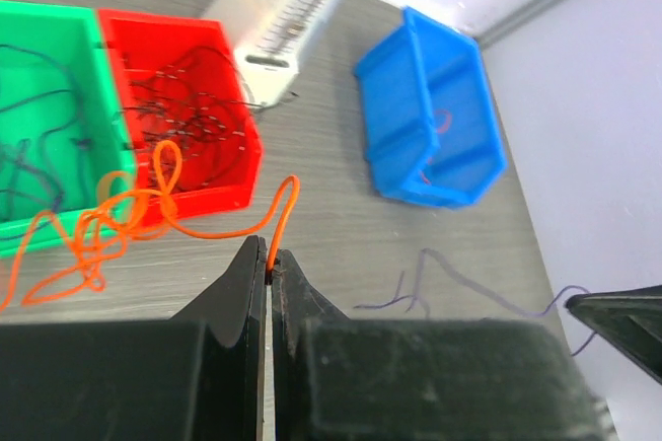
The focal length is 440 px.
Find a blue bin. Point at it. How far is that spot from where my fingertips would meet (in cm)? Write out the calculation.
Where the fingertips would meet: pixel (268, 253), depth ≈ 14.9 cm
Blue bin: pixel (428, 124), depth ≈ 51.5 cm
Forward = object depth - fingertip depth = 51.5 - 14.9 = 36.6 cm
Right of the fingertips ≈ 18.1 cm
Down from the fingertips ≈ -10.7 cm
Distance = sqrt(forward^2 + right^2 + down^2) = sqrt(36.6^2 + 18.1^2 + (-10.7)^2) = 42.2 cm
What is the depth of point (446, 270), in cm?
62.7
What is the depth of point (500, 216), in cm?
75.0
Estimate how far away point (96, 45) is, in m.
0.351
